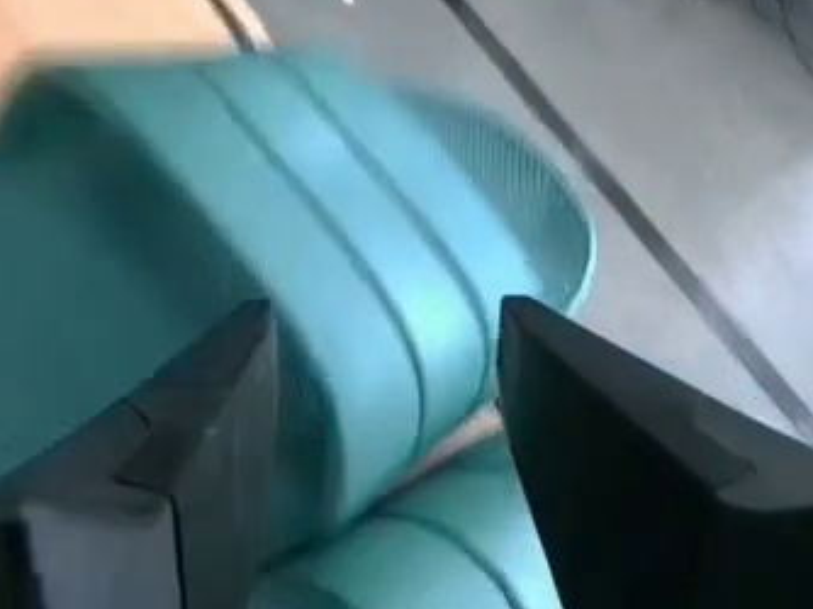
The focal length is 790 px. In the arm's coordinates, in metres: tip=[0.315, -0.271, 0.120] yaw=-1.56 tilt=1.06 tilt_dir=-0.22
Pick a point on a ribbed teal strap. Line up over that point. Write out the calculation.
Ribbed teal strap: pixel (327, 247)
Spot straight below the gripper: (359, 374)
Gap right in the picture ≈ -0.006 m
Gap up in the picture ≈ 0.020 m
Picture right, in the arm's axes = (cos(yaw), sin(yaw)) = (cos(-1.56), sin(-1.56)) = (0.011, -1.000)
Picture up, in the arm's axes = (-sin(yaw), cos(yaw)) = (1.000, 0.011)
Move = gap right * picture right + gap up * picture up = -0.006 * (0.011, -1.000) + 0.020 * (1.000, 0.011) = (0.020, 0.006) m
Goal = tip + move = (0.315, -0.271) + (0.020, 0.006) = (0.335, -0.265) m
Length of the move = sqrt(0.020^2 + 0.006^2) = 0.021 m
Lined up before moving (within 0.02 m)? 0.021 >= 0.02, so no
